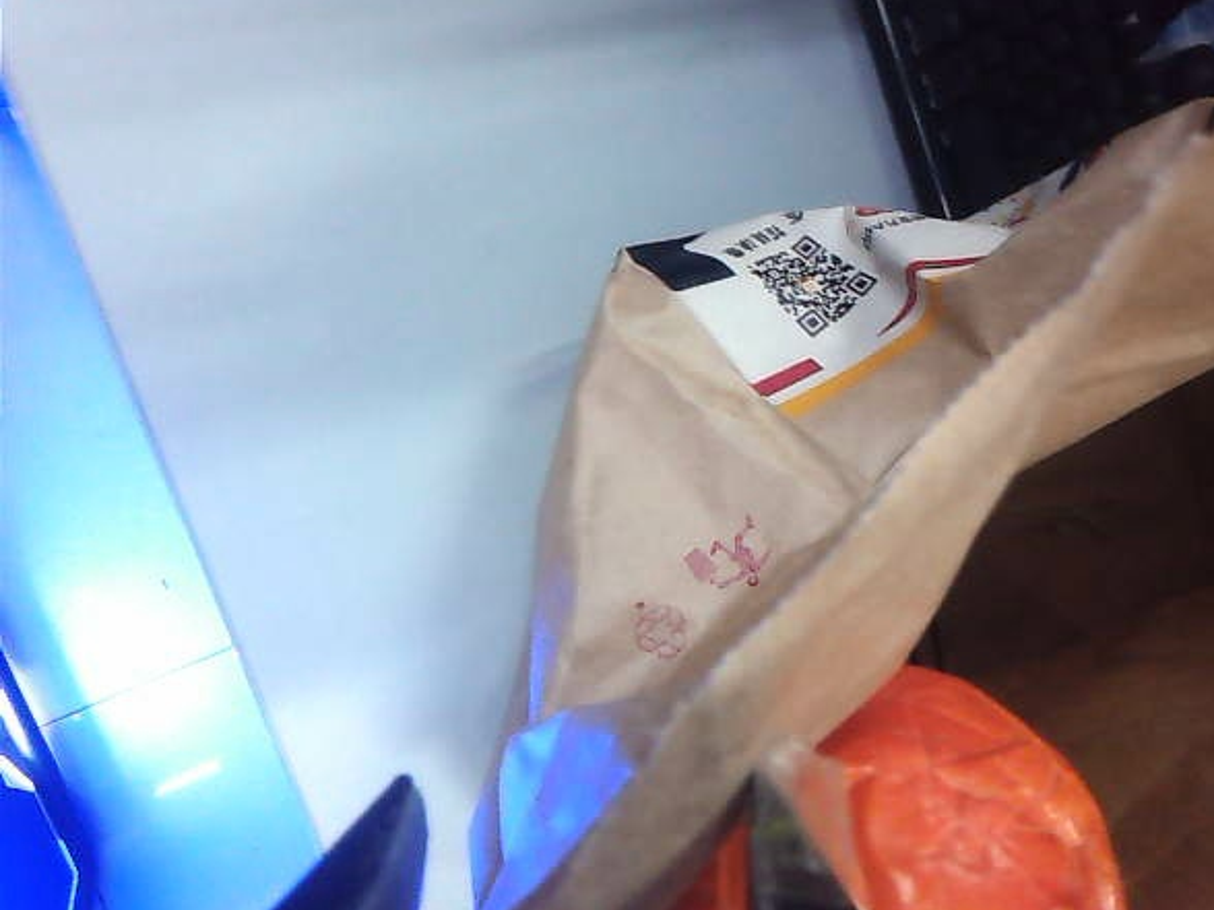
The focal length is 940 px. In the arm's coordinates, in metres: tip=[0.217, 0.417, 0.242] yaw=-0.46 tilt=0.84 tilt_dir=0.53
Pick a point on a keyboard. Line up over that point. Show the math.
Keyboard: at (1033, 48)
Spot straight below the gripper: (268, 612)
Error right in the picture ≈ 0.284 m
Error up in the picture ≈ 0.237 m
Picture right, in the arm's axes = (cos(yaw), sin(yaw)) = (cos(-0.46), sin(-0.46)) = (0.896, -0.444)
Picture up, in the arm's axes = (-sin(yaw), cos(yaw)) = (0.444, 0.896)
Move = error right × picture right + error up × picture up = 0.284 × (0.896, -0.444) + 0.237 × (0.444, 0.896) = (0.360, 0.086) m
New position = tip + move = (0.217, 0.417) + (0.360, 0.086) = (0.577, 0.503) m
Length of the move = √(0.360² + 0.086²) = 0.370 m
Lined up to begin with (within 0.02 m)? 0.370 ≥ 0.02, so no
